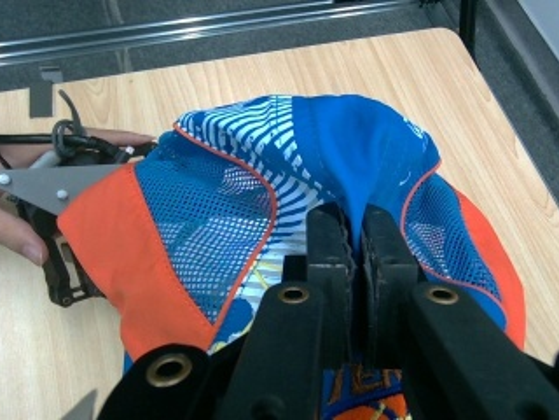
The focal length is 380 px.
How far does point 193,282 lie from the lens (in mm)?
133

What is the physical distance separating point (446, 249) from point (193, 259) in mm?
89

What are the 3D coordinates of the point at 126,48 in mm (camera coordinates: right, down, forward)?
(-494, -526, 1278)

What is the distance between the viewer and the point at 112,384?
12.80 inches

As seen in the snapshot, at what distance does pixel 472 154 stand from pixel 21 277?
485 millimetres

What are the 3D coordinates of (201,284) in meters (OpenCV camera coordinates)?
(-0.026, 0.025, 0.132)

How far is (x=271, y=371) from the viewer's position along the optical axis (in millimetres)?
52

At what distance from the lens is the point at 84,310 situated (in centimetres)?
34.4

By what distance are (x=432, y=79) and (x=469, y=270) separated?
0.434 meters

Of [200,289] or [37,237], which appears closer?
[200,289]

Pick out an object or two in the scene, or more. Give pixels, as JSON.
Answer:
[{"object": "blue cap", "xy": [329, 165]}]

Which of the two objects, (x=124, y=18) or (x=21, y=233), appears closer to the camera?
(x=21, y=233)

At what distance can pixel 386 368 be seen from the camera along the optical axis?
3.13 inches

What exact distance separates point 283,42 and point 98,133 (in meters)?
1.190

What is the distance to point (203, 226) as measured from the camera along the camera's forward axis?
0.472ft

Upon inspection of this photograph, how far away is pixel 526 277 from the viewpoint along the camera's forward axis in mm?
389

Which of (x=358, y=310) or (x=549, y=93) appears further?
(x=549, y=93)

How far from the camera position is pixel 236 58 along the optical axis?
461mm
